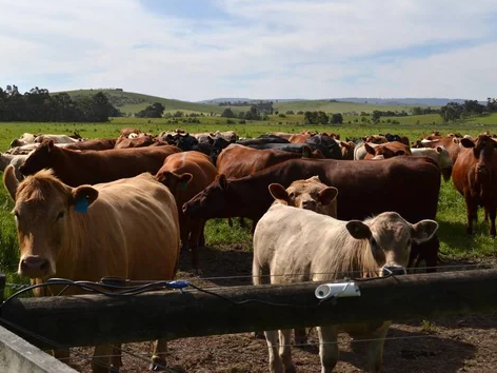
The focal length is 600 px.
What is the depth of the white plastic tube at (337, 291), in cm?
294.9
